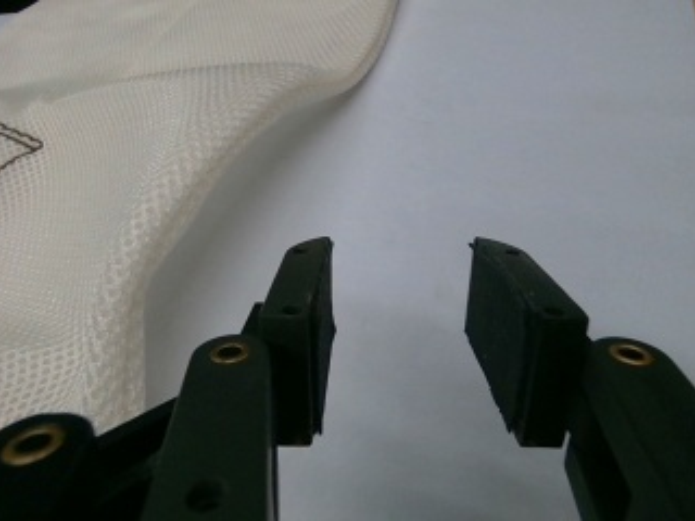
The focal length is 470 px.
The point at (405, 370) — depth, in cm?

The camera is 15.8 centimeters from the point at (405, 370).

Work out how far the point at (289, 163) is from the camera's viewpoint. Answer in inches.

Roughly 9.3 inches from the viewpoint.

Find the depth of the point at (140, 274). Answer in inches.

I'd say 6.1 inches.

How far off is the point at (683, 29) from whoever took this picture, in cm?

Roughly 24.4 centimeters.

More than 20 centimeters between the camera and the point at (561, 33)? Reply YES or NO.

YES

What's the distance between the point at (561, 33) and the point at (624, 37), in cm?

Roughly 3.3 centimeters in a straight line.

